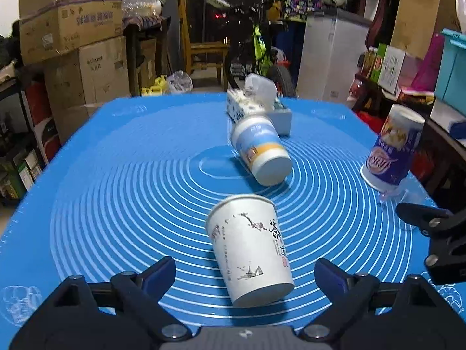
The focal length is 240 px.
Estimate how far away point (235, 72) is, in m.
1.124
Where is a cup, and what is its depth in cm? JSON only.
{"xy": [243, 230], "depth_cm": 18.4}
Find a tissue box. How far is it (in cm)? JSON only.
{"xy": [241, 105], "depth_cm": 40.6}
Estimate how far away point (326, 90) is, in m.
1.370
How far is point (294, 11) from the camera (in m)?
1.509
